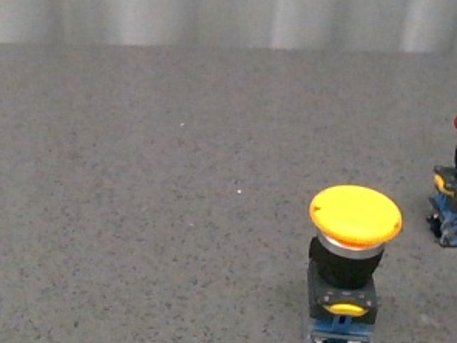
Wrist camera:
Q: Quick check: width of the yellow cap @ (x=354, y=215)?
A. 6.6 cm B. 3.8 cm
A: B
